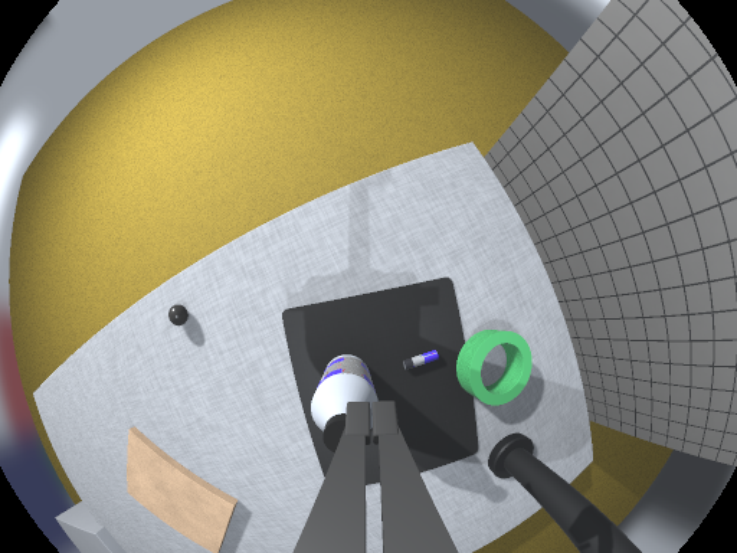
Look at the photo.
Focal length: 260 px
<question>Given the bottle at (338, 395) and the battery at (421, 359), return the one farther from the camera.</question>
<answer>The battery.</answer>
<question>please estimate depth for the ball at (177, 314)</question>
<answer>31.4 cm.</answer>
<question>Am I right that the point at (292, 193) is closer to the camera than the point at (212, 262), or not?</question>
<answer>No.</answer>
